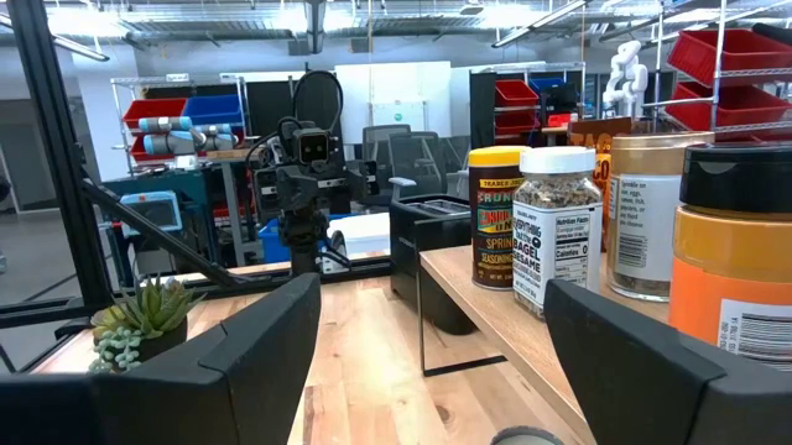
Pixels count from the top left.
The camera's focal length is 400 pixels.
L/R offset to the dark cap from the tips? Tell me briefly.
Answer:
Estimate: 4.0 inches to the right.
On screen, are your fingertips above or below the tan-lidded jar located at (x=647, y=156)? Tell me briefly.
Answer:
In the image, the fingertips are below the tan-lidded jar located at (x=647, y=156).
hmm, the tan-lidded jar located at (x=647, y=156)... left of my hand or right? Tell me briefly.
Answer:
Right, as far as I can tell.
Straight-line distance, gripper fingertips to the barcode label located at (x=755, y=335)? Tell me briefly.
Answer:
About 4.5 inches straight-line.
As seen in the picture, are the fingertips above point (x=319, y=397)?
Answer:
Yes.
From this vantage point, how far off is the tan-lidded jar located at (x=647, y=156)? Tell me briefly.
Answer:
9.9 inches or so.
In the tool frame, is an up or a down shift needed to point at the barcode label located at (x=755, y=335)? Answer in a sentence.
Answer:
It's down in the gripper's frame.
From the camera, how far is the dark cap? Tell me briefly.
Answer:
5.2 inches.
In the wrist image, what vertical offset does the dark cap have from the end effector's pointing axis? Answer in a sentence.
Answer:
The dark cap is 1.0 inches up.
